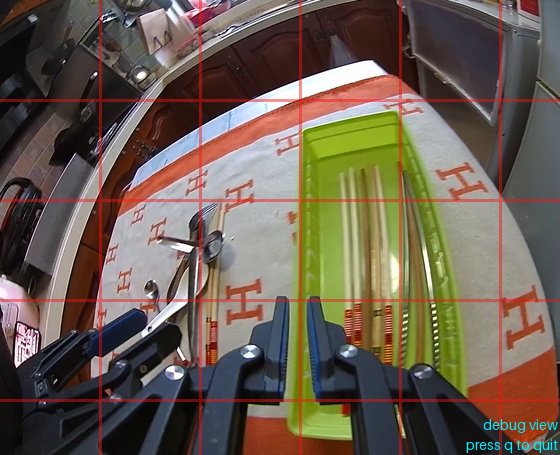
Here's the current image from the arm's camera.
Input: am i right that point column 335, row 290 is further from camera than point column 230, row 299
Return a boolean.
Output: False
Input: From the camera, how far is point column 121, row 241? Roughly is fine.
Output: 18 inches
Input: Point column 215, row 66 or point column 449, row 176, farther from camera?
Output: Point column 215, row 66
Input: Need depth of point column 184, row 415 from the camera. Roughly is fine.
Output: 2 inches
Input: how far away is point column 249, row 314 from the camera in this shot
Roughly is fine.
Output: 9 inches
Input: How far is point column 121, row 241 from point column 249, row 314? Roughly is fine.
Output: 15 inches
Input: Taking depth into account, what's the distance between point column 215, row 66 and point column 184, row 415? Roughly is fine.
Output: 45 inches
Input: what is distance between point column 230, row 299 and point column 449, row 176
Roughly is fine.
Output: 11 inches
